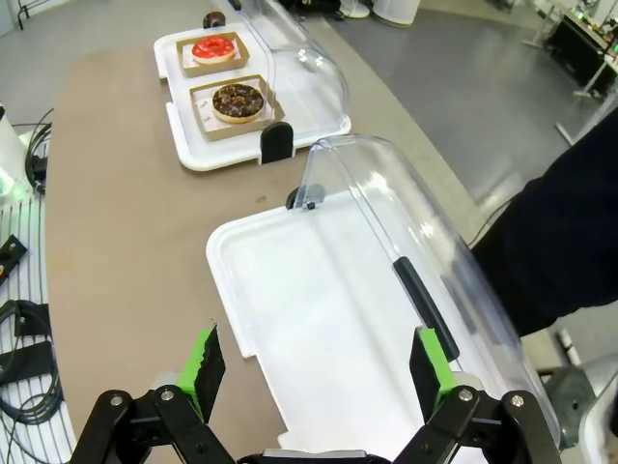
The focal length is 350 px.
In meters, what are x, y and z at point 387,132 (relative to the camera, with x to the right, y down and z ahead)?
(0.428, -0.586, 1.830)

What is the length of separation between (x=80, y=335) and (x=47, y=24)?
326.9 cm

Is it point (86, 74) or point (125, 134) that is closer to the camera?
point (125, 134)

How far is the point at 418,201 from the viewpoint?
13.32 inches

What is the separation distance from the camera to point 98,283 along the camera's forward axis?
42.5 centimetres

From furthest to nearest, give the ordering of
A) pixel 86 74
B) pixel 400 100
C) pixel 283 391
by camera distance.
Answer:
1. pixel 400 100
2. pixel 86 74
3. pixel 283 391

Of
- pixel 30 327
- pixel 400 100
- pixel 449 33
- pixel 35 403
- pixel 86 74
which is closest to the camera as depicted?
pixel 35 403

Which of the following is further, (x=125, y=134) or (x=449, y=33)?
(x=449, y=33)

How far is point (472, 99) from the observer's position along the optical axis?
7.215 ft

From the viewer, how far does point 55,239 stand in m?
0.441

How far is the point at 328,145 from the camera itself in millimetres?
358

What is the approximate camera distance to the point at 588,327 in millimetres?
1519

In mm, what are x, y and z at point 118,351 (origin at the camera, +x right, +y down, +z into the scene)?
(-246, 144, 388)

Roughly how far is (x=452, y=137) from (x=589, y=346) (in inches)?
58.84

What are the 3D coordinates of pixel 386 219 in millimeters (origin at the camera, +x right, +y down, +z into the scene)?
(71, -18, 316)

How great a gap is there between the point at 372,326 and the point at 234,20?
77.3 cm

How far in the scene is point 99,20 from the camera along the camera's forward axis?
203.5 cm

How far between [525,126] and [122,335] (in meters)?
2.767

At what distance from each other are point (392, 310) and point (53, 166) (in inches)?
24.42

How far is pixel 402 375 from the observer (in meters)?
0.426

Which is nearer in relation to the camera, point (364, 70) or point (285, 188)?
point (285, 188)

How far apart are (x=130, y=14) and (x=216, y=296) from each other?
9.280 feet

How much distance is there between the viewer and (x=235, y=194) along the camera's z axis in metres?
0.527
